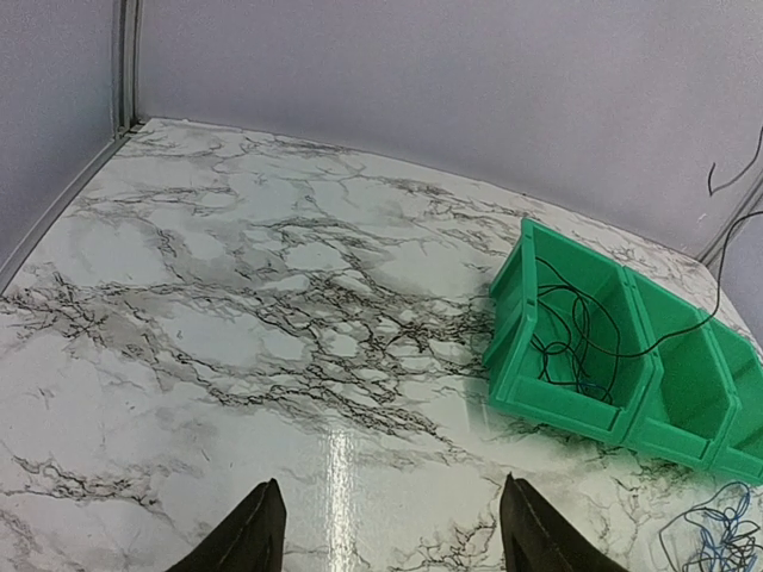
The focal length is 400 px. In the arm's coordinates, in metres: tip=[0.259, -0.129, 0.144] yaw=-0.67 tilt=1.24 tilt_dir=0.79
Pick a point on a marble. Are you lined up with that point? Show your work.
Marble: at (250, 309)
Where the gripper would land if lowered straight down: (318, 562)
Gap right in the image ≈ -0.069 m
Gap up in the image ≈ 0.175 m
Image right, in the arm's axes = (cos(yaw), sin(yaw)) = (cos(-0.67), sin(-0.67)) = (0.784, -0.621)
Image up, in the arm's axes = (-sin(yaw), cos(yaw)) = (0.621, 0.784)
Move = gap right × image right + gap up × image up = -0.069 × (0.784, -0.621) + 0.175 × (0.621, 0.784) = (0.055, 0.180) m
Goal = tip + move = (0.259, -0.129) + (0.055, 0.180) = (0.314, 0.051) m
Distance to move = √(0.055² + 0.180²) = 0.188 m
Lined up (within 0.02 m)? 0.188 ≥ 0.02, so no
